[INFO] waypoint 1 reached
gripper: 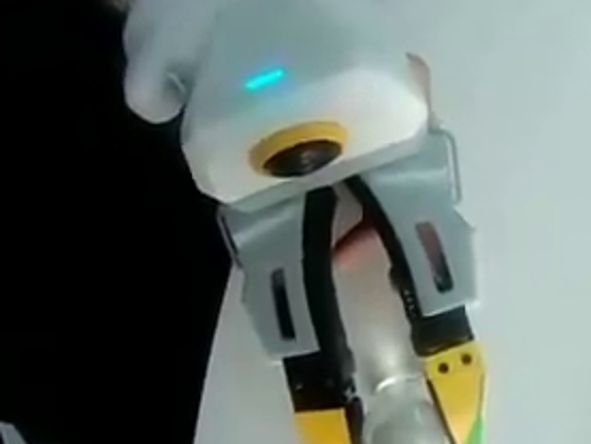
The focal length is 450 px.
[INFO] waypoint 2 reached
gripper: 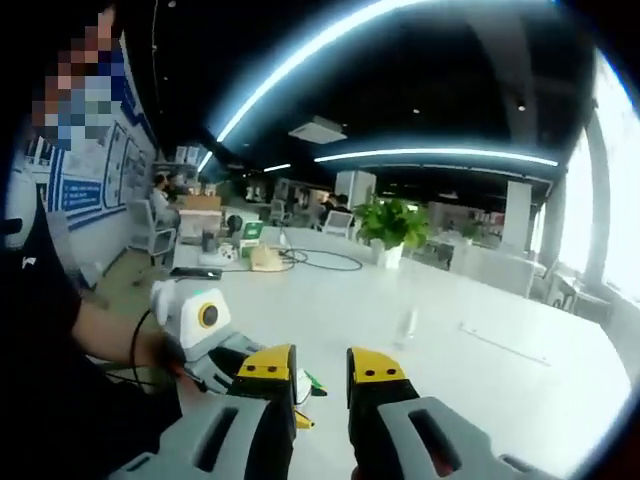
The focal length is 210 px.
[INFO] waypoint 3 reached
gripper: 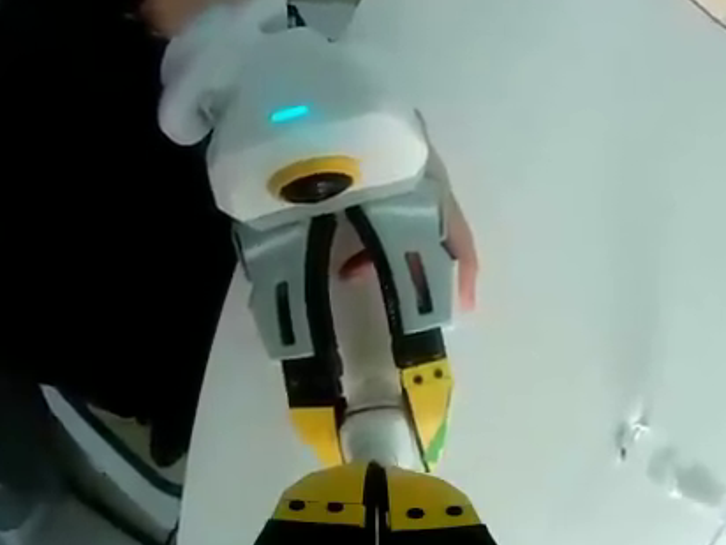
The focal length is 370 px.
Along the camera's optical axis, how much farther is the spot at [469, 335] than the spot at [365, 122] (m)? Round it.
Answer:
0.13 metres
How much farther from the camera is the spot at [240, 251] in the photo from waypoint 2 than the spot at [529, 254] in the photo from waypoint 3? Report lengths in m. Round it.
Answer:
0.56 metres
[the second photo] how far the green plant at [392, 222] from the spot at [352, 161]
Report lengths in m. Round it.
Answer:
4.55 metres
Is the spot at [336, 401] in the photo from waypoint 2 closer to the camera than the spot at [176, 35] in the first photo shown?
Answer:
nope
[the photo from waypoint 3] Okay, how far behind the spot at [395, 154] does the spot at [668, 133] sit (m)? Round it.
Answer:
0.11 metres
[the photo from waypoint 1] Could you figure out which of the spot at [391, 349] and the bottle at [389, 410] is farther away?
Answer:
the spot at [391, 349]
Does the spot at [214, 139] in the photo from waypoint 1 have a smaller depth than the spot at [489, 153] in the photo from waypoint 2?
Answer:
yep
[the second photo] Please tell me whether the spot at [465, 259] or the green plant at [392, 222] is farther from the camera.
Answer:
the spot at [465, 259]
